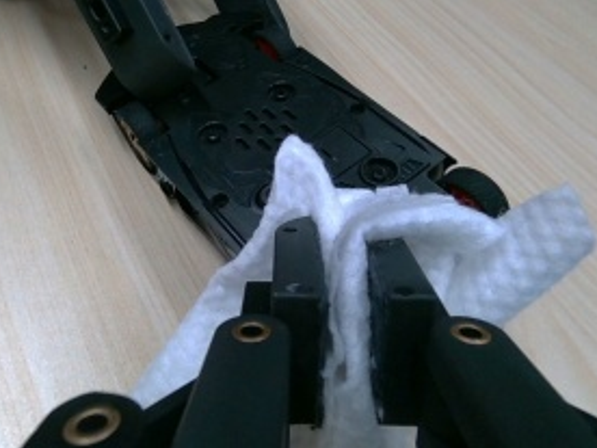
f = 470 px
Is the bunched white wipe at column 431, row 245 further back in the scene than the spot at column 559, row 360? No
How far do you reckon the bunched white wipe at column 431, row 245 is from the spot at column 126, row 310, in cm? Approximately 8.8 cm
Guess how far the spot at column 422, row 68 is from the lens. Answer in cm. Approximately 24.4 cm
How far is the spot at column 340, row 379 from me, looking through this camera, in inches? Approximately 3.2 in
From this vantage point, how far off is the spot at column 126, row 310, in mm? Approximately 135 mm
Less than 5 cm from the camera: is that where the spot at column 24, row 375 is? No
